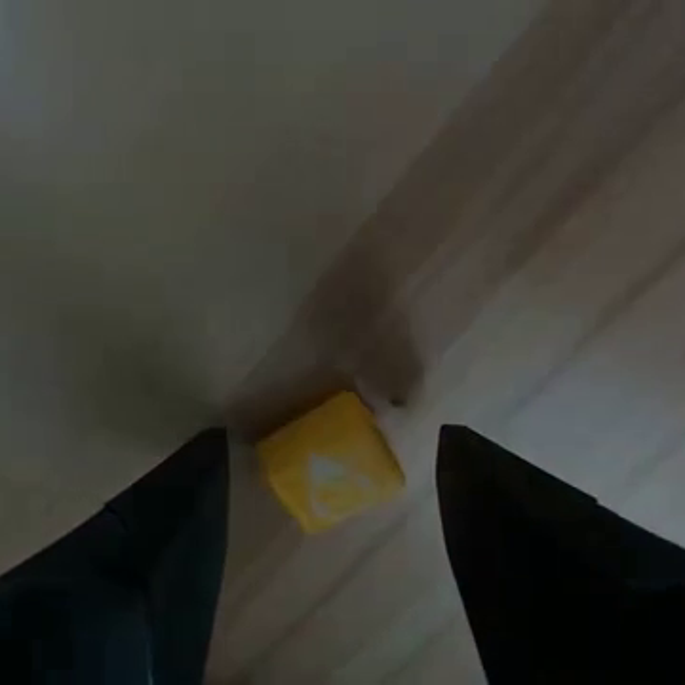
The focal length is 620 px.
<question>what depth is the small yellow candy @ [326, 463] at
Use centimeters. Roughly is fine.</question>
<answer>11 centimeters</answer>
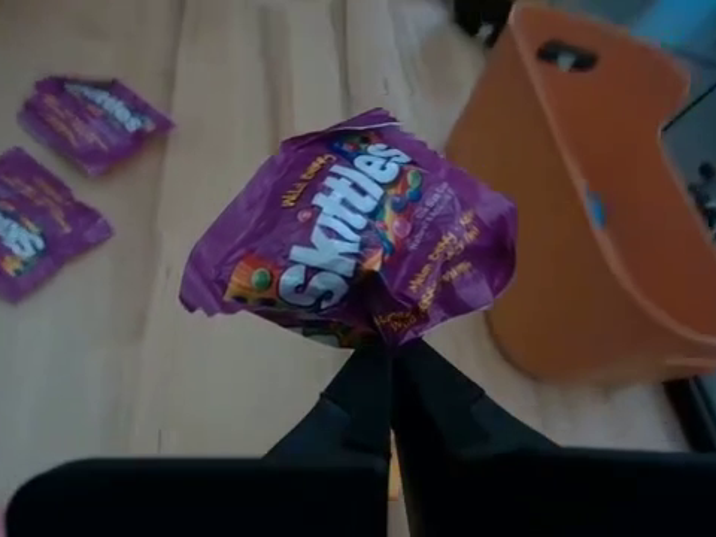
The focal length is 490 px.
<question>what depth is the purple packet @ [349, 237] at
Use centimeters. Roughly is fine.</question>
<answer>9 centimeters</answer>
